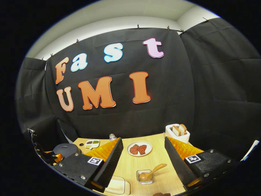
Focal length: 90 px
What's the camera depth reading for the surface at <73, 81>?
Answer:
76.7 centimetres
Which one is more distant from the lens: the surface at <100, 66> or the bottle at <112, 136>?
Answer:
the surface at <100, 66>
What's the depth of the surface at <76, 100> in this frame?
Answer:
79.6 centimetres
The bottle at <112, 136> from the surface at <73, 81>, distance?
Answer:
73.0 centimetres
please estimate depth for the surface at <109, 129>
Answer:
82.3 centimetres
